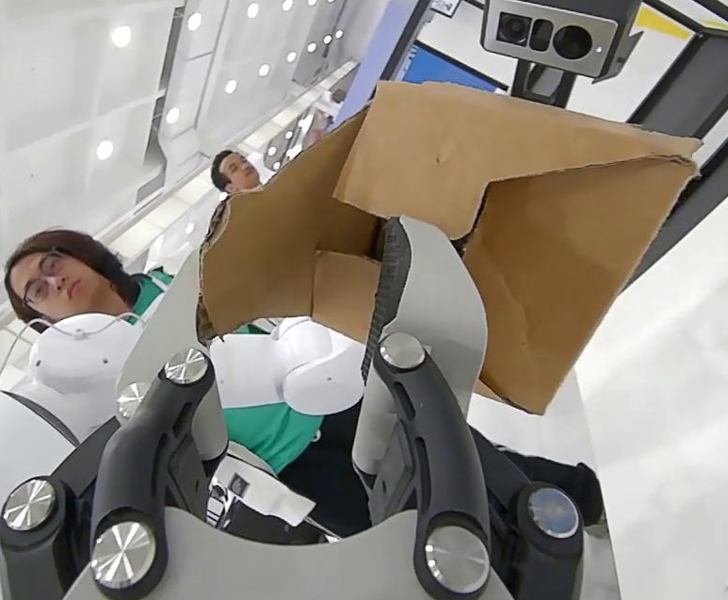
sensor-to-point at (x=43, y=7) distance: 2.57 meters.
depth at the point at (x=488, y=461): 0.09 meters.
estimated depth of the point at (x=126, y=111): 3.75 meters.
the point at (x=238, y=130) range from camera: 5.91 meters.
